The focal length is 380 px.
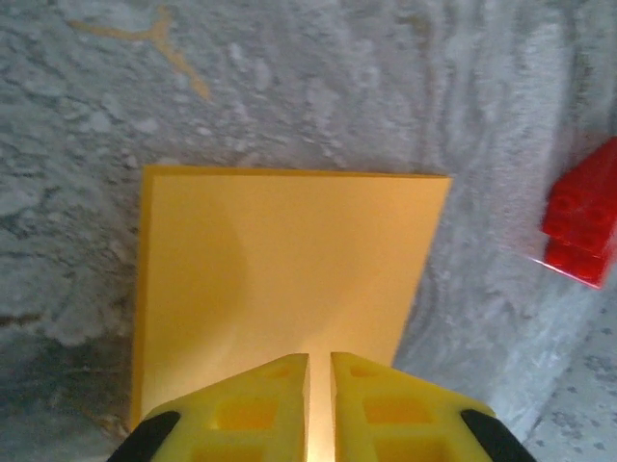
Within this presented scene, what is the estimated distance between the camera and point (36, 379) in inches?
2.62

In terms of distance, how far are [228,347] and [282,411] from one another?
0.032m

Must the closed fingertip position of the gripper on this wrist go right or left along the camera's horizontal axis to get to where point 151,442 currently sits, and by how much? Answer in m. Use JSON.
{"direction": "left", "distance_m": 0.025}

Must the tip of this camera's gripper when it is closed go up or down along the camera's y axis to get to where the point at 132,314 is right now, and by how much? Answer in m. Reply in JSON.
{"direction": "up", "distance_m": 0.019}

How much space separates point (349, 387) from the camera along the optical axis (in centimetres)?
7.1

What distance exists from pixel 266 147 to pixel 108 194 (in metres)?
0.031

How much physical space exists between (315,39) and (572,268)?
0.227 metres

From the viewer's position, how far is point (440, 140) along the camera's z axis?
115 mm

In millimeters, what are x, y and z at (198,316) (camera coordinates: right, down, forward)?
(-25, 18, 82)

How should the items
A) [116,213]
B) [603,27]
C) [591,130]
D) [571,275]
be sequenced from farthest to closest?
[571,275] → [591,130] → [603,27] → [116,213]

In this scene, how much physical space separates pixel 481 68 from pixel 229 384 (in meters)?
0.112

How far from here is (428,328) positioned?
0.169 metres

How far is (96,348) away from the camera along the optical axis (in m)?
0.071

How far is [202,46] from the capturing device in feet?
0.202

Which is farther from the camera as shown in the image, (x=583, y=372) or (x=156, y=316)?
(x=583, y=372)

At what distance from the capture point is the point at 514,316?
25.3 cm

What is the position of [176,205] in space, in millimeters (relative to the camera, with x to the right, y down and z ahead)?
(-25, -5, 69)

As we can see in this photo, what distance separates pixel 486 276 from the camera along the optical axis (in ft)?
0.617

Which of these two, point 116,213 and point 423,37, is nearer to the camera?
point 116,213

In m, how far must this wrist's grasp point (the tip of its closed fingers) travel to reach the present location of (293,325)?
0.015

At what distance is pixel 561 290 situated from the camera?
314 millimetres

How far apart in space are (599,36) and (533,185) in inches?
2.59

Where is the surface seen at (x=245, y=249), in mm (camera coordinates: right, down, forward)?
(-15, 4, 81)

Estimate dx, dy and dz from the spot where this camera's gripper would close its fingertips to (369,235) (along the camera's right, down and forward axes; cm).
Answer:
(1.4, -3.4, 1.3)

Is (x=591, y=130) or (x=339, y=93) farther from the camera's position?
(x=591, y=130)

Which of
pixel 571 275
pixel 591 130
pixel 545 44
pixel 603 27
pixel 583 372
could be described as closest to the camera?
pixel 545 44

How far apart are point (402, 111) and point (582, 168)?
160 millimetres
